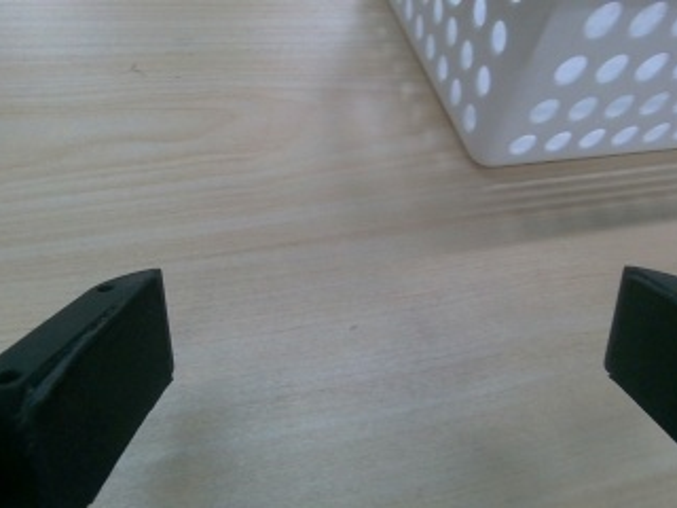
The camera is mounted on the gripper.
- camera depth of the spot at pixel (521, 121) (meters): 0.145
- depth separation the spot at pixel (529, 316) to the spot at pixel (358, 174) (meters): 0.026
- the spot at pixel (663, 375) observed depth (meters): 0.077
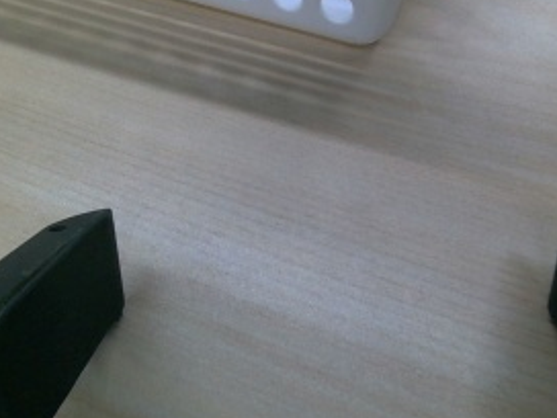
- camera depth of the spot at pixel (451, 410) (meters): 0.087
- the spot at pixel (60, 205) observed depth (meters): 0.110
